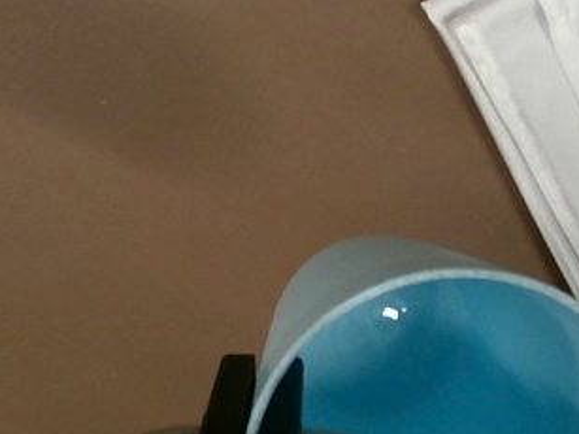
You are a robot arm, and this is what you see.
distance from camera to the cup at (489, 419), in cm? 19.4 cm, roughly.
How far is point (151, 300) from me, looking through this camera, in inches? Point (151, 300) sits about 14.6 in away.
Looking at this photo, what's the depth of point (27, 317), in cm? 37.8 cm.
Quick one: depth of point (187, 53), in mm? About 325 mm from the camera.
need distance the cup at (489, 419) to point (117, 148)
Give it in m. The distance is about 0.216 m.
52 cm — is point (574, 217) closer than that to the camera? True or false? true
